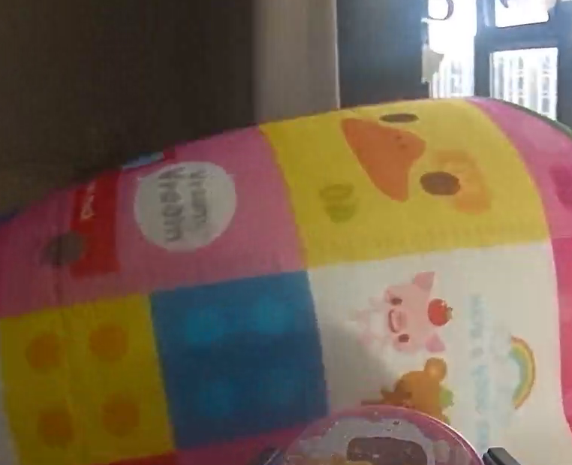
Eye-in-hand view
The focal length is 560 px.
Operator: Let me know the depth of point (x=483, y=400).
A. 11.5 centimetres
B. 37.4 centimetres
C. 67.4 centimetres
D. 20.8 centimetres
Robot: B. 37.4 centimetres
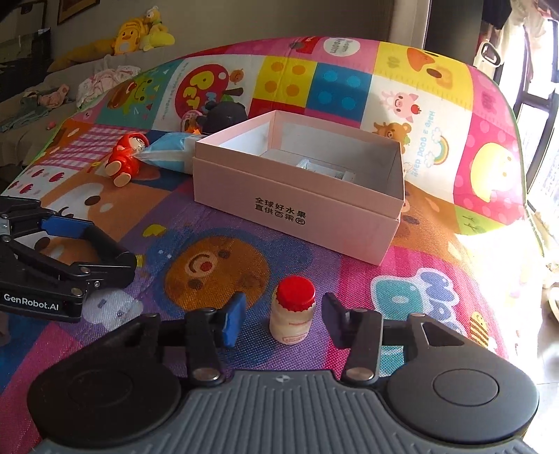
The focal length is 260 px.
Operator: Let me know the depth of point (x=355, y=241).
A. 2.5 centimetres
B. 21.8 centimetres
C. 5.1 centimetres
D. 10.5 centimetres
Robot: B. 21.8 centimetres
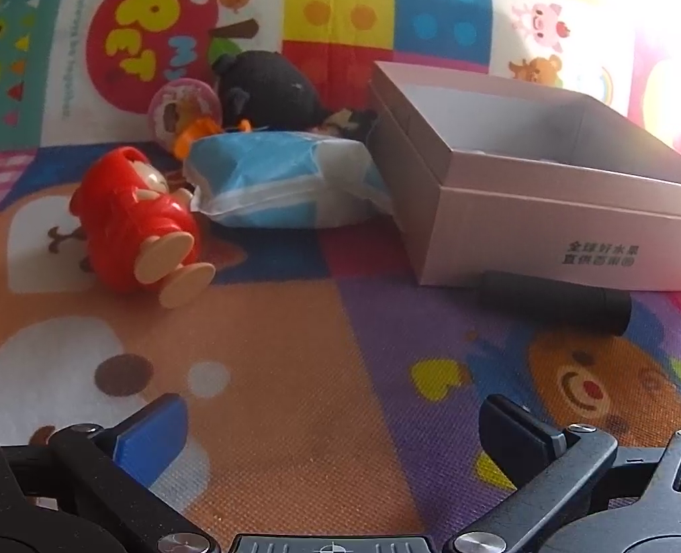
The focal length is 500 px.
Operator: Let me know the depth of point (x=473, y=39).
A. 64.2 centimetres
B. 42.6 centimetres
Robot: B. 42.6 centimetres
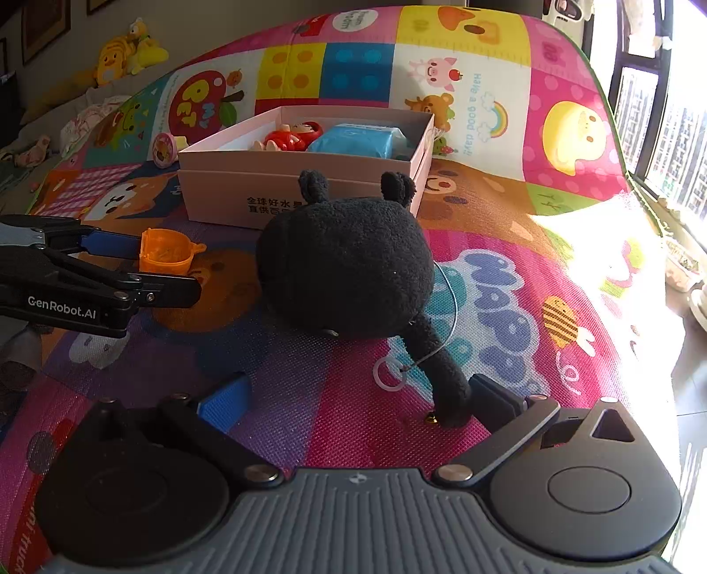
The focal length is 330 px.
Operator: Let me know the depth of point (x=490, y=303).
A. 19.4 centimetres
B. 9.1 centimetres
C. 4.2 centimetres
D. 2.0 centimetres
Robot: A. 19.4 centimetres
